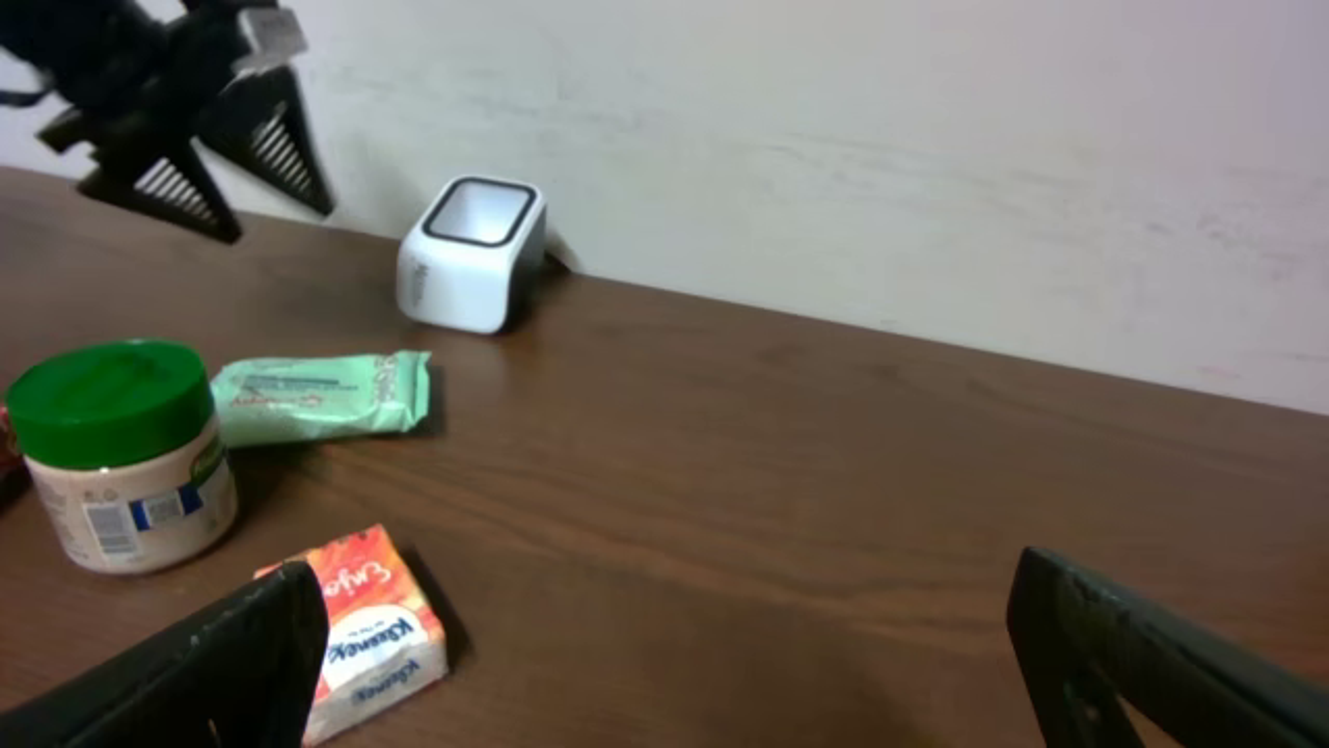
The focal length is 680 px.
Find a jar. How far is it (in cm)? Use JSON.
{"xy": [113, 414], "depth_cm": 25.0}
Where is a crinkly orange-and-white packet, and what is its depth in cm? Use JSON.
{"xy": [385, 661], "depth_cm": 23.6}
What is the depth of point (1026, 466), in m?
0.439
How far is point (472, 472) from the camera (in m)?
0.370
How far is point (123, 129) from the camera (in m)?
0.303
